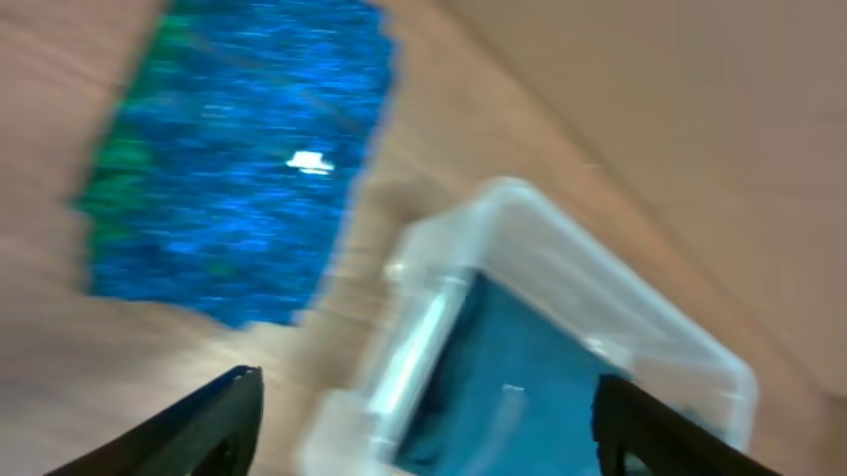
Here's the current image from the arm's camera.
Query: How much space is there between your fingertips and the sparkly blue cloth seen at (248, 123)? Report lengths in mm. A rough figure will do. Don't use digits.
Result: Two hundred seventy-one millimetres.
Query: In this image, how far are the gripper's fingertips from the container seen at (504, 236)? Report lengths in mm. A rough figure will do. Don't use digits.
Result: Two hundred eighty-five millimetres.
